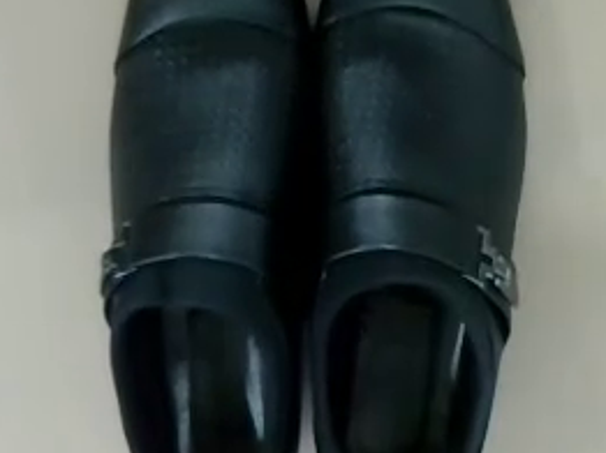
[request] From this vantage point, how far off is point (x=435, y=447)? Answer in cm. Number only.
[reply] 32.3
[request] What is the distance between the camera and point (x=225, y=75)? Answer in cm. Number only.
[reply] 32.0
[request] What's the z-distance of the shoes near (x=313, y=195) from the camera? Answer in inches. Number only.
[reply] 12.6
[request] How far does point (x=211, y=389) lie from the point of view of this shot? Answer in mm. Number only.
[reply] 317
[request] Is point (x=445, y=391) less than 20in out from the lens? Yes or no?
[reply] Yes.
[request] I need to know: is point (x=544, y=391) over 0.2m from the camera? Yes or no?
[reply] Yes.
